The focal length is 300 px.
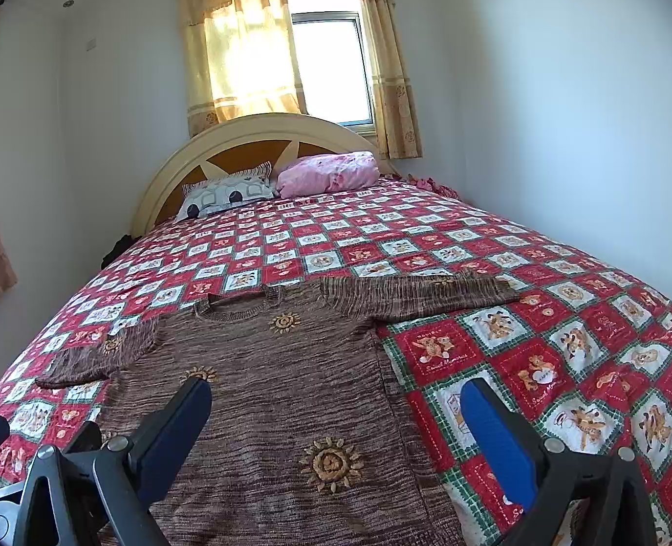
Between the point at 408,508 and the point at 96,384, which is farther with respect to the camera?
the point at 96,384

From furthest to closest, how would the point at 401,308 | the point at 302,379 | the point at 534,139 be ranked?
the point at 534,139, the point at 401,308, the point at 302,379

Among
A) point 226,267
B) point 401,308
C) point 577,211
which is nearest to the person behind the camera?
point 401,308

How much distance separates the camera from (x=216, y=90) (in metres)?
1.598

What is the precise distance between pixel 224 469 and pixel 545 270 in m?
0.618

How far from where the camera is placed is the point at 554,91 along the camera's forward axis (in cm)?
107.3

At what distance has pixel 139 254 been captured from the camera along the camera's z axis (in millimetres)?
1086

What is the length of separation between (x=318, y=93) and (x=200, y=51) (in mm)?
898

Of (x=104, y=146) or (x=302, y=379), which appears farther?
(x=104, y=146)

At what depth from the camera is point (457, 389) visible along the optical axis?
11.13 inches

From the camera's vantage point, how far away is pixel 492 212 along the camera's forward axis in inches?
76.58

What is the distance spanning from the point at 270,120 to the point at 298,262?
1457mm

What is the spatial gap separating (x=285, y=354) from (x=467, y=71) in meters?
2.331

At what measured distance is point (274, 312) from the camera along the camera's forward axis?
0.493 meters

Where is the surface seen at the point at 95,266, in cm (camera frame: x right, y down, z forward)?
(-184.1, -8.4, 174.9)

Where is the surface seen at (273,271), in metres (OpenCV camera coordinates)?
(-0.141, -0.005, 0.666)

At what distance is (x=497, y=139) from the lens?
1679mm

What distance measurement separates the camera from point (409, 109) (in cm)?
182.9

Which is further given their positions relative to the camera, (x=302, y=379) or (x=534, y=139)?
(x=534, y=139)

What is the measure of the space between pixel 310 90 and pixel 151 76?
116.3 centimetres

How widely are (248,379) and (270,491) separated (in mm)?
161

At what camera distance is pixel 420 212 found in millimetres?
984

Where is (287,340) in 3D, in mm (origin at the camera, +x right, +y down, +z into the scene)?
(-68, 95, 408)
